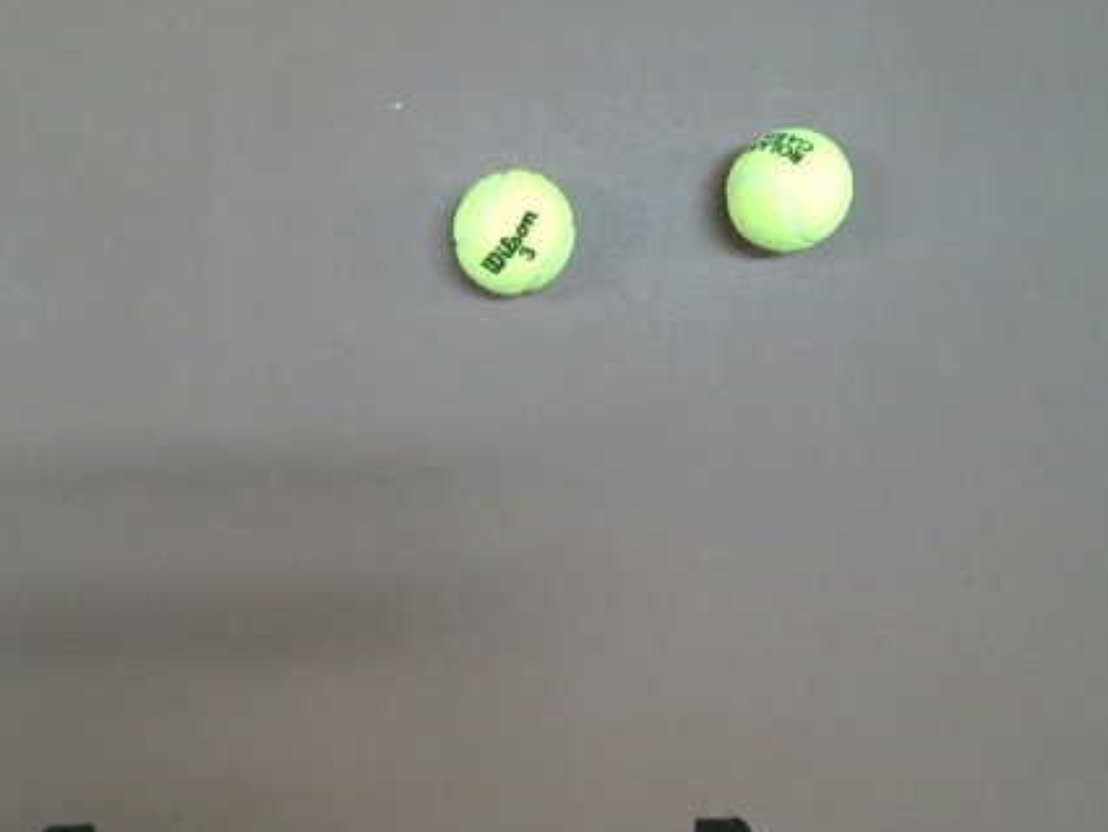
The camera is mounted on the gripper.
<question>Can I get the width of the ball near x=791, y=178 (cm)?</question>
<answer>6.6</answer>
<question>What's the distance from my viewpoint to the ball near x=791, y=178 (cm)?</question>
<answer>53.8</answer>
